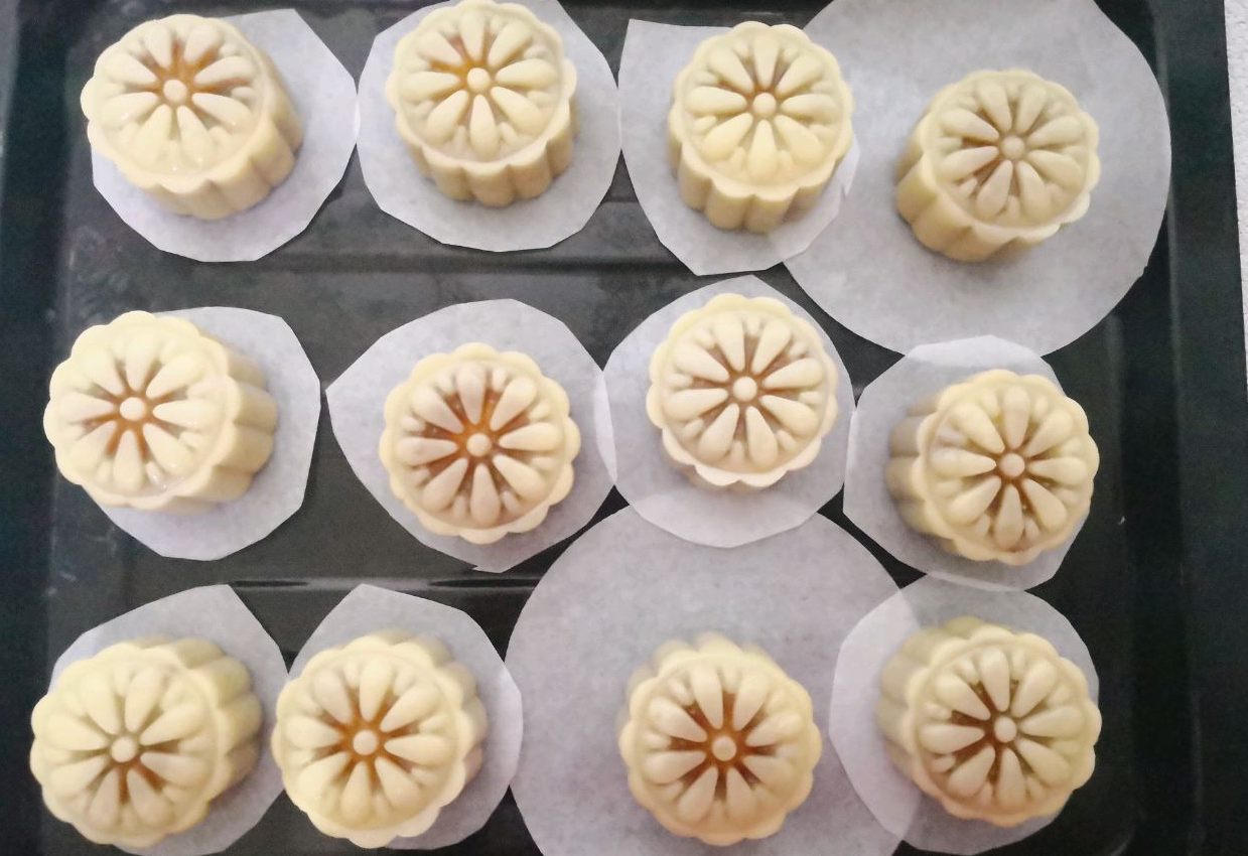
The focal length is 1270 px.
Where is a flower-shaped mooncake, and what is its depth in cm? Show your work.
Location: (158, 414)
Opposite edges: (51, 392), (271, 439)
Apparent size = √((271 − 51)² + (439 − 392)²) = 225 px
Real size ≈ 5.8 cm
Distance = focal length × real size / apparent size = 1270 × 5.8 / 225 = 32.7 cm
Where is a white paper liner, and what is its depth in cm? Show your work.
Location: (448, 337)
Opposite edges: (356, 362), (610, 479)
Apparent size = √((610 − 356)² + (479 − 362)²) = 280 px
Real size ≈ 7.7 cm
Distance = focal length × real size / apparent size = 1270 × 7.7 / 280 = 34.9 cm
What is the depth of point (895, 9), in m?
0.360
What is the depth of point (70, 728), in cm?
31.3
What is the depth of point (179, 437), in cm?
32.6
